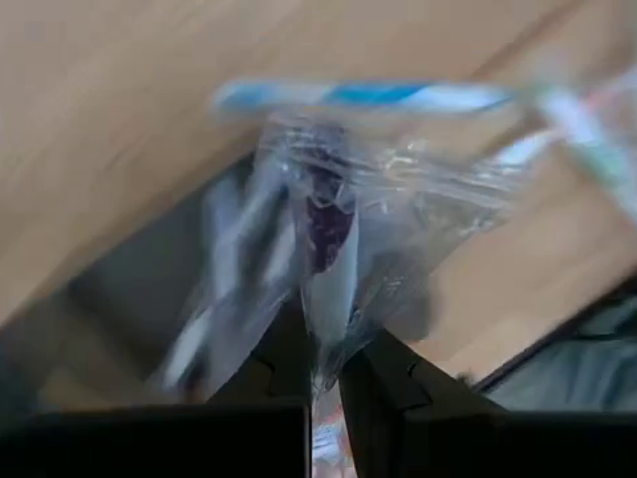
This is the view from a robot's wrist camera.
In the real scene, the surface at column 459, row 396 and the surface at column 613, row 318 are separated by 392 mm, point to point.
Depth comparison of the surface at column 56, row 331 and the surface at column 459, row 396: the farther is the surface at column 56, row 331.
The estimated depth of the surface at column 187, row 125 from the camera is 235 mm.
